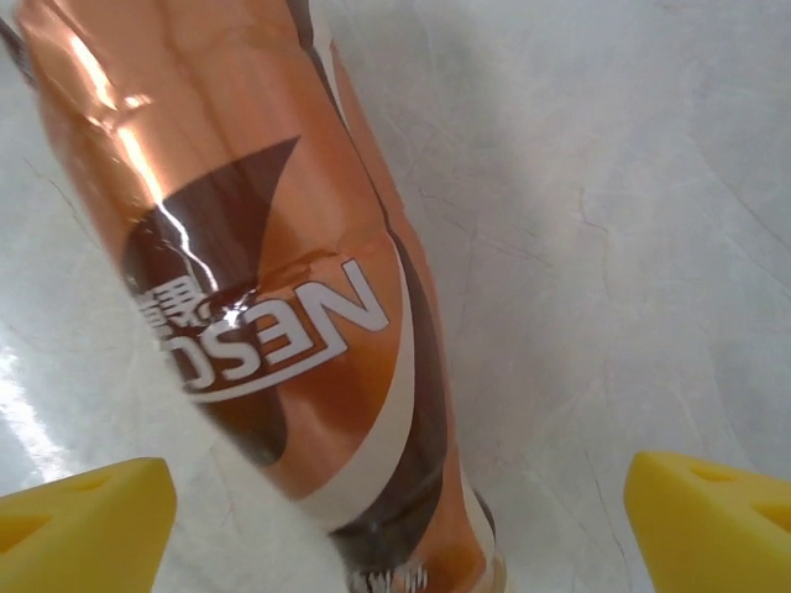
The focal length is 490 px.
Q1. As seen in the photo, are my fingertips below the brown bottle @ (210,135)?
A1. Yes.

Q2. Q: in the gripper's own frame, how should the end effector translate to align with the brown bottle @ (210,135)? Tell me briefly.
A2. 2.7 centimetres to the left and 6.3 centimetres up.

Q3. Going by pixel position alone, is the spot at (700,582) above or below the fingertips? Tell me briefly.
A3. In the picture, the spot at (700,582) is below the fingertips.

